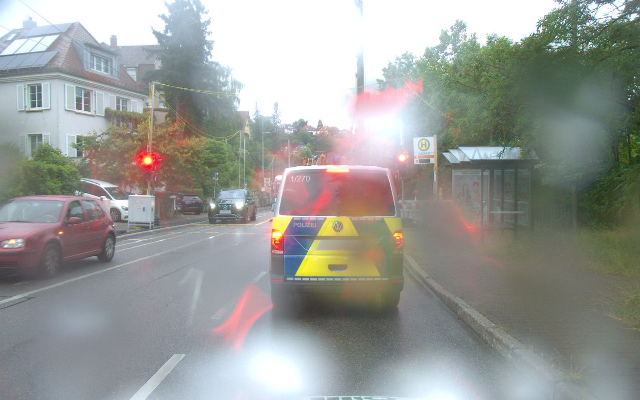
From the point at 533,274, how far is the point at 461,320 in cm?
364

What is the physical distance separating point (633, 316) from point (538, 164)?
12897mm

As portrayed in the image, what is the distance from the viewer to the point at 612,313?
255 inches

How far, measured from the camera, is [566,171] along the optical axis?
17757mm

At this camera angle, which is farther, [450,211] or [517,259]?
[450,211]

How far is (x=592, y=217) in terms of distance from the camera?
19597 millimetres

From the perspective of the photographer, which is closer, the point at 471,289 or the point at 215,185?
the point at 471,289

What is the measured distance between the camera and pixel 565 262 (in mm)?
10900

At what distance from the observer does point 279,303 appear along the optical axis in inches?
276

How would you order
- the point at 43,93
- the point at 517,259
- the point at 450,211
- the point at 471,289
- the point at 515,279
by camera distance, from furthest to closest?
the point at 43,93 > the point at 450,211 > the point at 517,259 > the point at 515,279 > the point at 471,289

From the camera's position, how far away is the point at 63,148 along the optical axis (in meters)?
33.9

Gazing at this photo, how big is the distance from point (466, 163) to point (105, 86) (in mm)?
29410

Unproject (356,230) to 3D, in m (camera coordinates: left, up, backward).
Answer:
(-0.41, -0.42, -6.99)

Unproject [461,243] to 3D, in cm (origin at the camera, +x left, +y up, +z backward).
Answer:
(-408, -132, -1607)

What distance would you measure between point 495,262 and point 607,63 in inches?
193

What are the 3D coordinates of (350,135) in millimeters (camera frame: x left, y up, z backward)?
(-2684, 6220, -57536)

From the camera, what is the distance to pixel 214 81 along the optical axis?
46.4 meters

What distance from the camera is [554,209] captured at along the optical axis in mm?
20600

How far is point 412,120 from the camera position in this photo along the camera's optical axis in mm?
33937

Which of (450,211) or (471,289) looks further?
(450,211)

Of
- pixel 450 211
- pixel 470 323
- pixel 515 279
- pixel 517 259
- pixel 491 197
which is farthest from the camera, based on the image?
pixel 450 211

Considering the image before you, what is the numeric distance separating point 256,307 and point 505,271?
5562mm

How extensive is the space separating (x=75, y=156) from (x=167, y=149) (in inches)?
394
